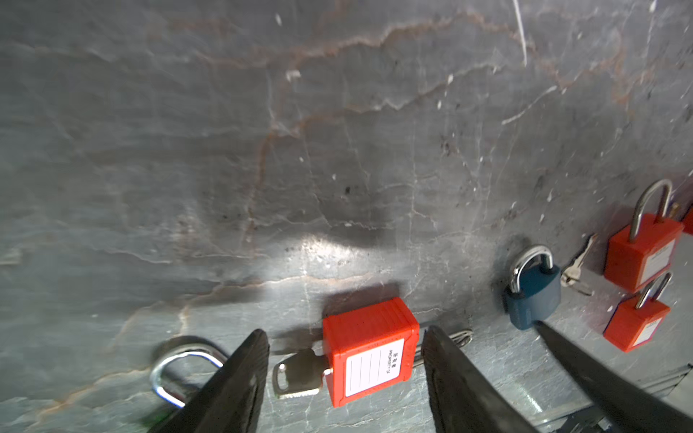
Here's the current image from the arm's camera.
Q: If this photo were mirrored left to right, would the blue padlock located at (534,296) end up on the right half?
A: No.
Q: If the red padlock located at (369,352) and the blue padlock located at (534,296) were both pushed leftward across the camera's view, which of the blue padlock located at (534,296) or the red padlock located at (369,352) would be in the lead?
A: The red padlock.
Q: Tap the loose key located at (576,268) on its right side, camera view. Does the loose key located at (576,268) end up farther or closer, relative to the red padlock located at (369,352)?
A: Closer.
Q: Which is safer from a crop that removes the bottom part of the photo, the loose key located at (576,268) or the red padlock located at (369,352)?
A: The loose key.
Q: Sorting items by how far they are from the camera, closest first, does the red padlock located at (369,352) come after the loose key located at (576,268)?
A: No.
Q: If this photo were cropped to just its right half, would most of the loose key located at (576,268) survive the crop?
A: Yes.
